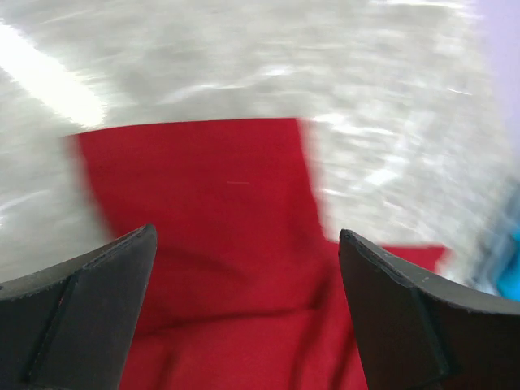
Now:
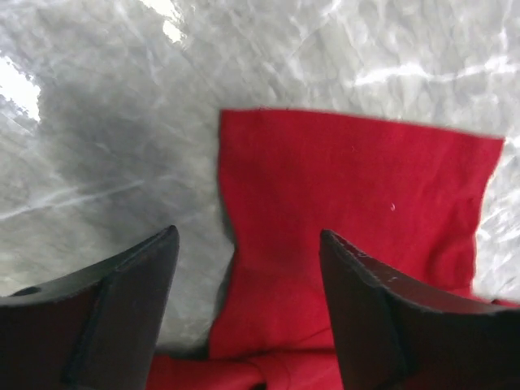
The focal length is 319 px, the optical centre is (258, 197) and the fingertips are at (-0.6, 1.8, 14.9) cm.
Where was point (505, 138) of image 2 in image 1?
[297, 117]
